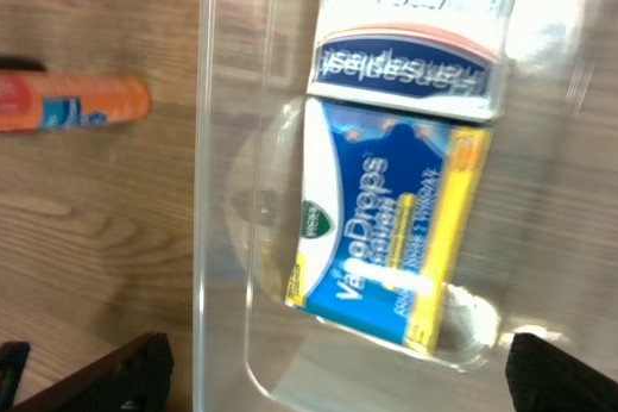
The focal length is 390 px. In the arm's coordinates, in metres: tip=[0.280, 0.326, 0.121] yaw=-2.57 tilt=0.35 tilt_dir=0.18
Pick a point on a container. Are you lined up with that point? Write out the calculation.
Container: pixel (576, 233)
Spot straight below the gripper: (397, 235)
Gap right in the image: about 0.082 m
Gap up in the image: about -0.003 m
Image right, in the arm's axes = (cos(yaw), sin(yaw)) = (cos(-2.57), sin(-2.57)) = (-0.841, -0.541)
Image up, in the arm's axes = (-sin(yaw), cos(yaw)) = (0.541, -0.841)
Move = gap right * image right + gap up * image up = 0.082 * (-0.841, -0.541) + (-0.003) * (0.541, -0.841) = (-0.071, -0.042) m
Target = tip + move = (0.280, 0.326) + (-0.071, -0.042) = (0.209, 0.284) m
Length of the move = sqrt((-0.071)^2 + (-0.042)^2) = 0.082 m
Lined up (within 0.02 m)? 0.082 >= 0.02, so no
